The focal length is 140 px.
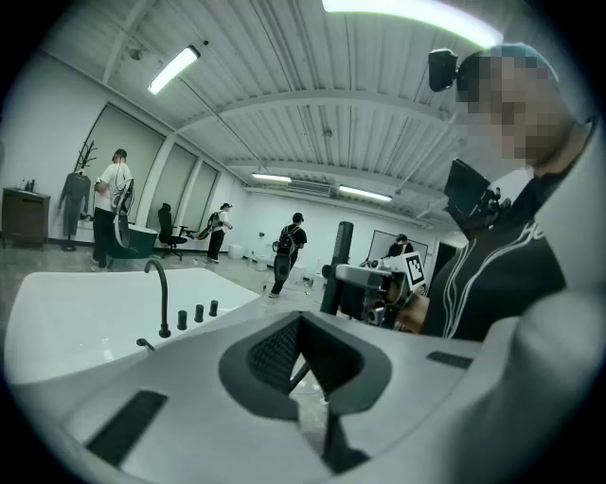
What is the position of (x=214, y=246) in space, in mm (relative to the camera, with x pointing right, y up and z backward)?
(-2043, -119, -3059)

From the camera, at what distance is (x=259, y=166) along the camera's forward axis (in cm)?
297.8

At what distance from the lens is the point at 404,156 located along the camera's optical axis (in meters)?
1.681

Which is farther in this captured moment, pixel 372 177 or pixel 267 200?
pixel 267 200

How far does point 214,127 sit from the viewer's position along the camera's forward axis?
1.962 metres

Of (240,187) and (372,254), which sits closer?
(372,254)

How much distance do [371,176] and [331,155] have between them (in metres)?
0.855

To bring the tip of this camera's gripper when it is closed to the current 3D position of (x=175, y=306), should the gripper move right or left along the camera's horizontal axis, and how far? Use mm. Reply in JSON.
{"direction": "left", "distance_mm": 999}

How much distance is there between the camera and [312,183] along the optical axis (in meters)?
3.225

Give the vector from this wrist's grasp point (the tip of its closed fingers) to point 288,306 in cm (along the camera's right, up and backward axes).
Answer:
(-21.2, -98.3, -201.3)

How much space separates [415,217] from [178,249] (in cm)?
597.0

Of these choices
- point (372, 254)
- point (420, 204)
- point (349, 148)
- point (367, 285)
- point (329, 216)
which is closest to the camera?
point (367, 285)

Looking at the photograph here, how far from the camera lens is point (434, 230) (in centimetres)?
329.2

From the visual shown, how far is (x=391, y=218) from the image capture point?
3.591 metres

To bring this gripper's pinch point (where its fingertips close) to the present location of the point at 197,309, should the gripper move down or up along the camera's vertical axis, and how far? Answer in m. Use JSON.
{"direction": "down", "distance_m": 0.252}

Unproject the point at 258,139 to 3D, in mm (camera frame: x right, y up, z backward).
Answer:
(-785, 1899, -2264)

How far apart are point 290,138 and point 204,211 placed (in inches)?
114.81

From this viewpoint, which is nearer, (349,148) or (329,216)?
(349,148)

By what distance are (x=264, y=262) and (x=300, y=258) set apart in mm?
1016

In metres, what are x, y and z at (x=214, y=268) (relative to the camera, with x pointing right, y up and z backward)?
(-1.805, -0.580, -2.678)

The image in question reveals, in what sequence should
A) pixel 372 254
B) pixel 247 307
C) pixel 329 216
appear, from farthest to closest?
pixel 329 216
pixel 372 254
pixel 247 307

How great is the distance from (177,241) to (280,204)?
2.935 metres

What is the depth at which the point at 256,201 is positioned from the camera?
451.8cm

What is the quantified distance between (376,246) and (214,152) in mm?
4161

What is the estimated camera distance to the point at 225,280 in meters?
1.116

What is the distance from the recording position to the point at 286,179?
308.5 centimetres

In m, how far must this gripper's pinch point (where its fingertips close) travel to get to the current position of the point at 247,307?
0.938
